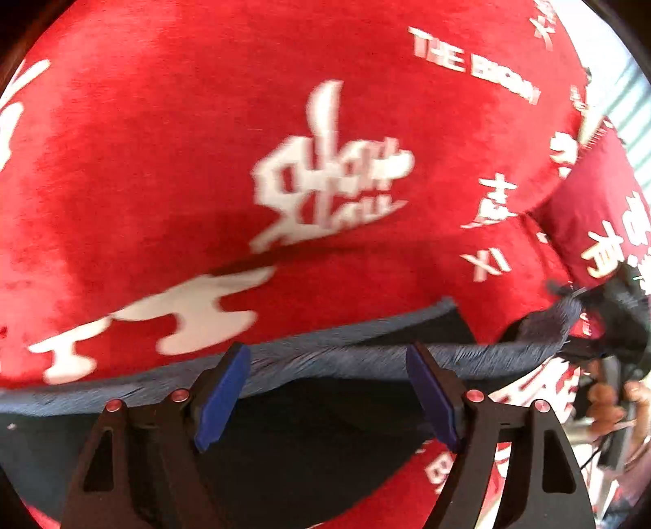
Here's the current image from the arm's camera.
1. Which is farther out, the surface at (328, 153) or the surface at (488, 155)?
surface at (488, 155)
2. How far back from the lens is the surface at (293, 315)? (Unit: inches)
9.7
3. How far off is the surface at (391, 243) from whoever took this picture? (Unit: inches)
12.5
